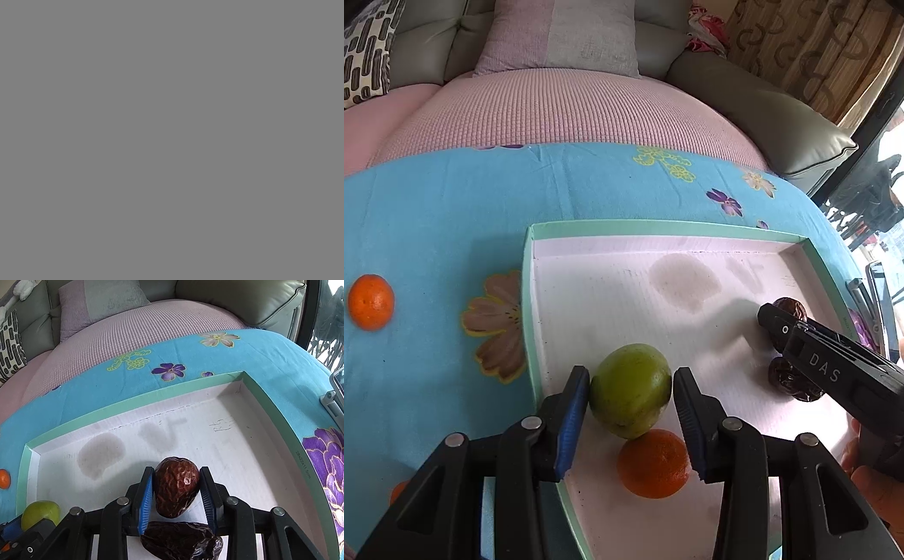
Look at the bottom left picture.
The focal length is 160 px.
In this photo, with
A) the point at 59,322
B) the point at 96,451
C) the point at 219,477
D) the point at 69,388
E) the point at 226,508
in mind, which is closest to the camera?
the point at 226,508

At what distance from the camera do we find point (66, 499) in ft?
0.404

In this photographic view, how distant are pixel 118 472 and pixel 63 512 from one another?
0.263 ft

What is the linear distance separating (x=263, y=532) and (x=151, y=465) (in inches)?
4.16

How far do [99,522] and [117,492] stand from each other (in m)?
0.064

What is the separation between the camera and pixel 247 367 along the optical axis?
8.04 inches

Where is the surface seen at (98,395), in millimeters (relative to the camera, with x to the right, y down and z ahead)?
(-108, -38, 212)

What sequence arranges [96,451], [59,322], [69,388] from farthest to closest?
[59,322], [69,388], [96,451]

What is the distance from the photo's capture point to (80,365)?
307 millimetres

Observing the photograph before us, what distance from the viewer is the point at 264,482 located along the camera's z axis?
0.110 m

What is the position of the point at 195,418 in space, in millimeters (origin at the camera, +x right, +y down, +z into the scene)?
(24, -1, 161)

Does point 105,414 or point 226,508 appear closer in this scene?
point 226,508

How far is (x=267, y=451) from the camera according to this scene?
126 mm

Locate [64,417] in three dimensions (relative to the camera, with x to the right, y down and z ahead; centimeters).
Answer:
(-16.2, -0.6, 19.9)

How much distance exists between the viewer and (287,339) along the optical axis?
0.870 ft

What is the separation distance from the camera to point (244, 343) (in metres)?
0.251

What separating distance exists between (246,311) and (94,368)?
1.353ft

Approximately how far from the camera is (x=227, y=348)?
241 millimetres

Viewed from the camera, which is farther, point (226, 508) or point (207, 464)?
point (207, 464)

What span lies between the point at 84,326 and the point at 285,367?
2.225 ft

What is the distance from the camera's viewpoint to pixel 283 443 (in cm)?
11.7

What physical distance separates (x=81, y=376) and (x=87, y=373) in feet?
0.046
